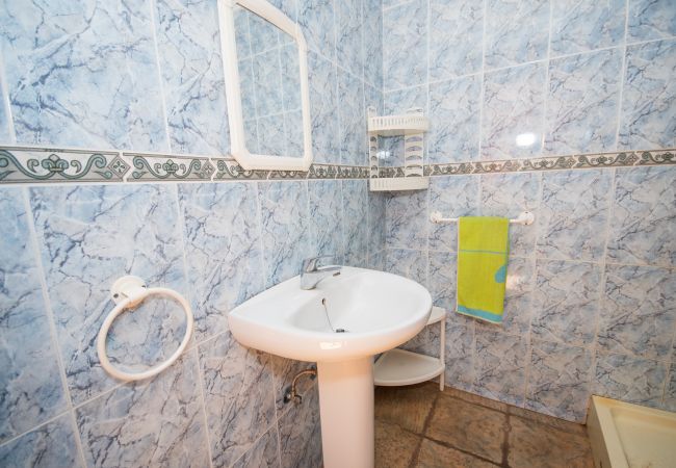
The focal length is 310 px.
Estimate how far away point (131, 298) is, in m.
0.66
